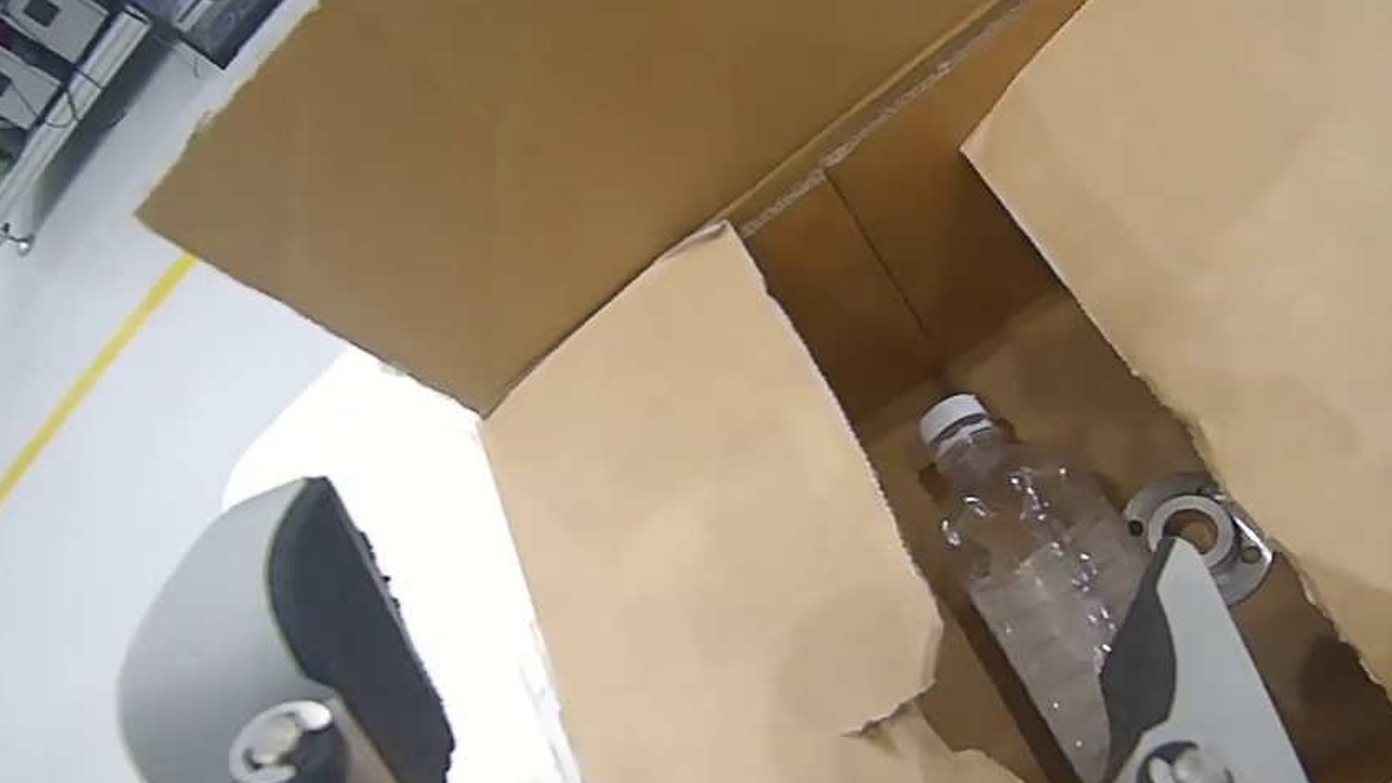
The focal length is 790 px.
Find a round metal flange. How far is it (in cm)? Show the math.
Position in the image: (1239, 556)
Edges: (1150, 483), (1256, 589)
Size in pixels = √((1256 - 1150)² + (589 - 483)²) = 150 px
Real size ≈ 5.5 cm
Distance from the camera = focal length · real size / size in pixels = 790 · 5.5 / 150 = 29.0 cm
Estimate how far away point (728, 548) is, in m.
0.225
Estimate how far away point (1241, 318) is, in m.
0.199
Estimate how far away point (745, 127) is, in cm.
23.9
